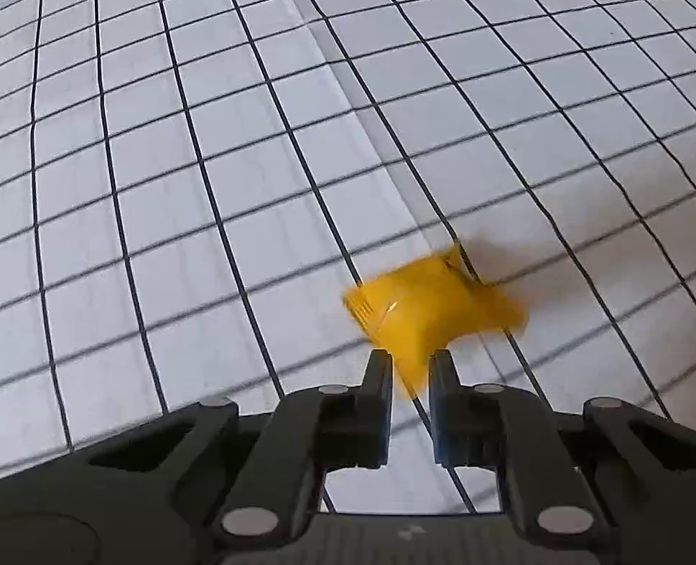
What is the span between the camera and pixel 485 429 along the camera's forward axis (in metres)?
0.095

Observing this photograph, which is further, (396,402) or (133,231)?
(133,231)

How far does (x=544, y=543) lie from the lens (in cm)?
5.6

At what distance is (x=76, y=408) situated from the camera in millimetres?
200

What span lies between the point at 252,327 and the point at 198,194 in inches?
2.80

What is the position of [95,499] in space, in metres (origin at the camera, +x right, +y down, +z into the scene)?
(-0.034, 0.029, 0.062)

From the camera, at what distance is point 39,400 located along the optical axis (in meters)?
0.200

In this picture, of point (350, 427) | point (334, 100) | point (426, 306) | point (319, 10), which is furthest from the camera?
point (319, 10)

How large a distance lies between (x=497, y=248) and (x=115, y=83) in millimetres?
229

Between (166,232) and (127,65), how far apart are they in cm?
12.4

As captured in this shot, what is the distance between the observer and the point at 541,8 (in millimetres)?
300

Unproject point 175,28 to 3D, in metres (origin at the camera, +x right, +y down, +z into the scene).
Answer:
(-0.110, -0.153, 0.294)

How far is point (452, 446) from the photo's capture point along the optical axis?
0.323 ft

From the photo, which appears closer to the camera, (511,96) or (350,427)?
(350,427)

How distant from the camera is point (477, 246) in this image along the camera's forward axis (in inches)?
8.99

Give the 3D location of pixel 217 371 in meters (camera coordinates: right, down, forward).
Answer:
(-0.052, 0.035, 0.207)

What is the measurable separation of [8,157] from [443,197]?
239 mm

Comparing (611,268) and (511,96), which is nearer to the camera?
(611,268)

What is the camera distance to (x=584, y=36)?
0.289 metres

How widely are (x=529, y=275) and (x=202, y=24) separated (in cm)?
24.0

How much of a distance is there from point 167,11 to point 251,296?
0.211 meters

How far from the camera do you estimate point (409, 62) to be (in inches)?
10.87

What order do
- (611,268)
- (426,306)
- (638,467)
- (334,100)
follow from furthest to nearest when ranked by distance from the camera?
(334,100), (611,268), (426,306), (638,467)
